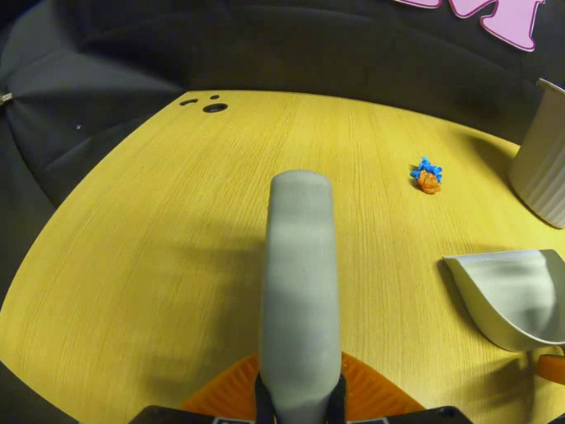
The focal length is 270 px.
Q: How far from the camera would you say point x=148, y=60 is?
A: around 49.5 cm
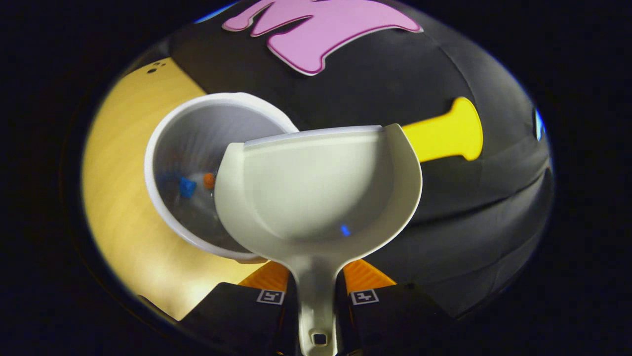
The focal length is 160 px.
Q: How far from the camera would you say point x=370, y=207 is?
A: around 15.5 cm
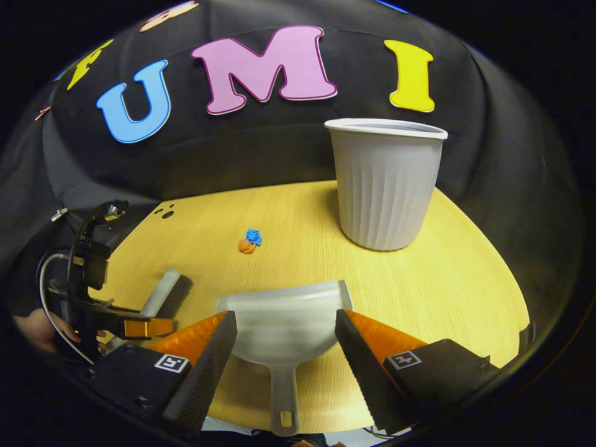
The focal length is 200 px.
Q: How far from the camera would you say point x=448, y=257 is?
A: around 32.8 cm
